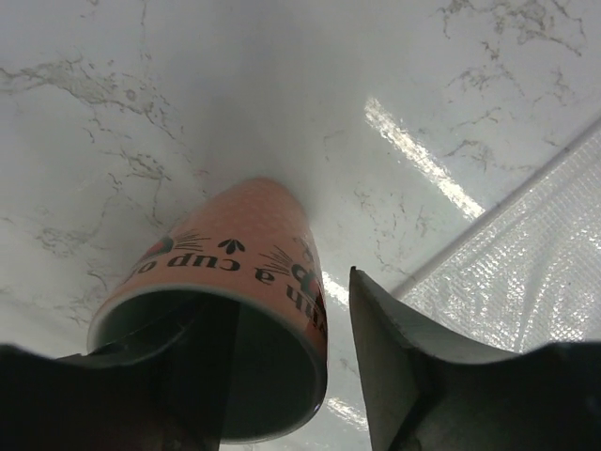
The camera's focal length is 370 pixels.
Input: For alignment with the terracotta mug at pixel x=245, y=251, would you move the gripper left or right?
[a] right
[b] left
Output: [b]
